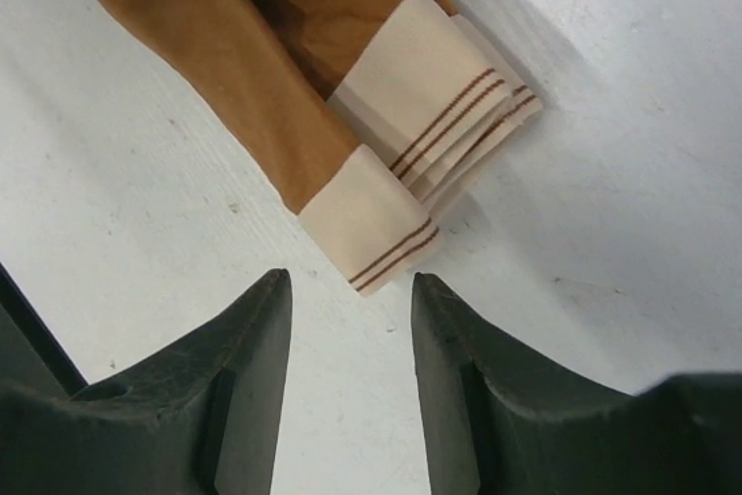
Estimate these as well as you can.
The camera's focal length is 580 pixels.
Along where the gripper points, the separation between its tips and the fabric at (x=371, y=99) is 5.5cm.
